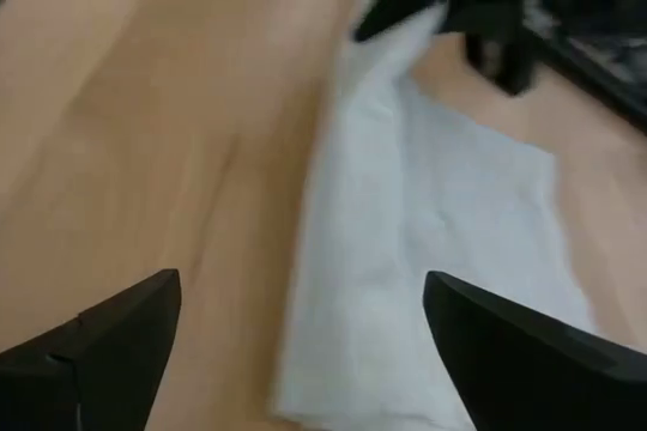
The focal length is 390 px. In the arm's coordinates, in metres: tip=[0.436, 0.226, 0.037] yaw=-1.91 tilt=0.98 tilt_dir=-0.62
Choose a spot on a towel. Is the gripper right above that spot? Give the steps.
Towel: pixel (419, 241)
Going straight down, the gripper lands at: (249, 326)
Error right in the image ≈ 0.099 m
Error up in the image ≈ 0.059 m
Image right, in the arm's axes = (cos(yaw), sin(yaw)) = (cos(-1.91), sin(-1.91)) = (-0.333, -0.943)
Image up, in the arm's axes = (-sin(yaw), cos(yaw)) = (0.943, -0.333)
Move = error right × image right + error up × image up = 0.099 × (-0.333, -0.943) + 0.059 × (0.943, -0.333) = (0.023, -0.113) m
Target = tip + move = (0.436, 0.226) + (0.023, -0.113) = (0.459, 0.113) m
Length of the move = √(0.023² + (-0.113)²) = 0.115 m
Lined up (within 0.02 m)? 0.115 ≥ 0.02, so no
